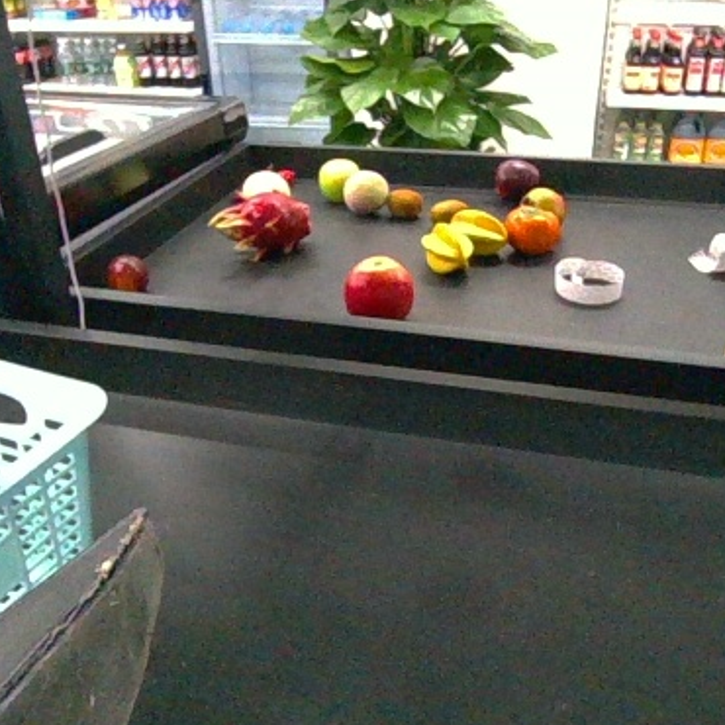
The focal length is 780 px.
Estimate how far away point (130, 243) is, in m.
1.193
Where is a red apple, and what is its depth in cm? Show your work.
Location: (379, 281)
Endpoints: (346, 283), (414, 289)
Size in pixels = sqrt((414 - 346)**2 + (289 - 283)**2) = 68 px
True size ~ 9.0 cm
Distance = focal length * true size / size in pixels = 780 * 9.0 / 68 = 103.2 cm
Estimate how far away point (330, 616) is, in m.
0.621
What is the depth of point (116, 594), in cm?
8.4
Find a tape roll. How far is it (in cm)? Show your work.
Location: (582, 281)
Endpoints: (555, 282), (622, 282)
Size in pixels = 622 - 555 = 67 px
True size ~ 9.2 cm
Distance = focal length * true size / size in pixels = 780 * 9.2 / 67 = 107.1 cm
